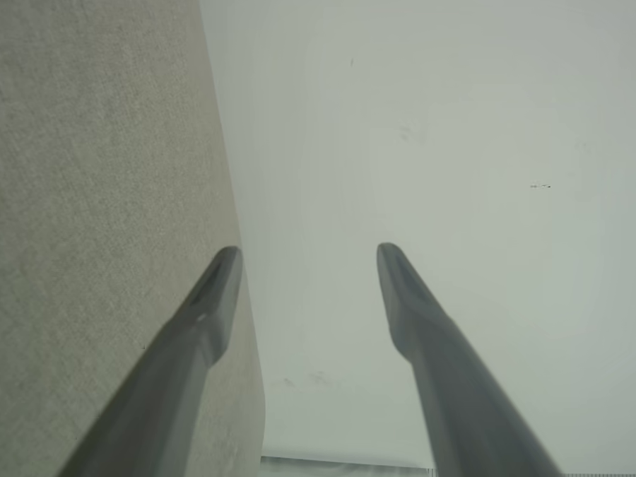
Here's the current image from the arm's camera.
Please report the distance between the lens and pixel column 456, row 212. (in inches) around 25.8 inches
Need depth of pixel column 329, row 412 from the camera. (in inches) around 42.1 inches
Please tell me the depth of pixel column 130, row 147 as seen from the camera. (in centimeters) around 20.4 centimeters
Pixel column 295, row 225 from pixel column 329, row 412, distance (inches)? around 26.9 inches
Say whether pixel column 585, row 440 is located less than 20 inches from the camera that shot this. no
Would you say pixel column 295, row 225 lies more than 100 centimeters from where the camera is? no
